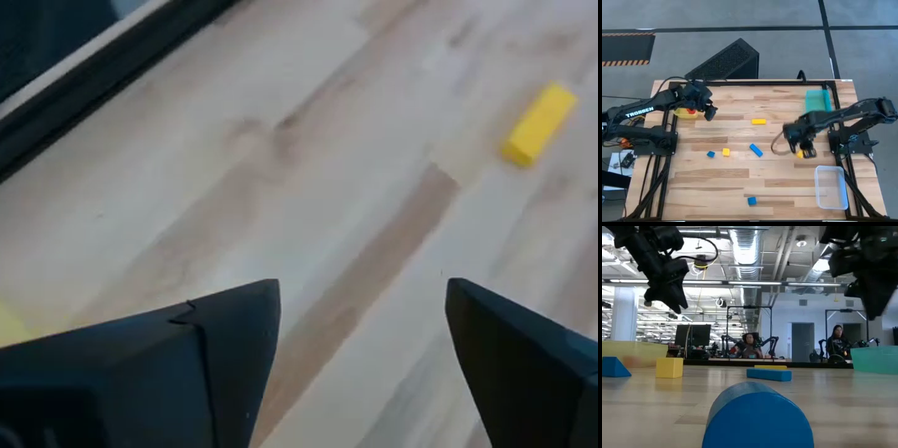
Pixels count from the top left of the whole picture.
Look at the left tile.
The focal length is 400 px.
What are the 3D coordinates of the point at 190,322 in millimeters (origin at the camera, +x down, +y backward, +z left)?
(17, -72, 19)

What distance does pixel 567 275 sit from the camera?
0.274 metres

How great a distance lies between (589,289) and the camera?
27.2 centimetres

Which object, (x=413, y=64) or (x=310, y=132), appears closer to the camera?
(x=310, y=132)

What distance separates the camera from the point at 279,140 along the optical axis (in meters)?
0.288

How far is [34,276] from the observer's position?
24.9 cm

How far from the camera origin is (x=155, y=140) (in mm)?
280

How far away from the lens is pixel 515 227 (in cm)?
28.2

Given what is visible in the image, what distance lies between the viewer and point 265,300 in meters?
0.093

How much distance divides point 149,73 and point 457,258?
0.254 metres

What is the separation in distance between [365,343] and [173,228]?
5.59 inches

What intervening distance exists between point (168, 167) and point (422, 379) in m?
0.215

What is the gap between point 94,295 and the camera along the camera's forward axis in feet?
0.814

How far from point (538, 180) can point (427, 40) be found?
0.143 metres

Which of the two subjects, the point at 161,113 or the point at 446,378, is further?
the point at 161,113

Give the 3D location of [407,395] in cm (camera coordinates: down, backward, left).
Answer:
(10.6, -24.3, -6.7)

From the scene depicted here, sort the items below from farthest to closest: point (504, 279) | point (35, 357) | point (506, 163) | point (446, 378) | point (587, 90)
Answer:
point (587, 90) > point (506, 163) > point (504, 279) > point (446, 378) > point (35, 357)
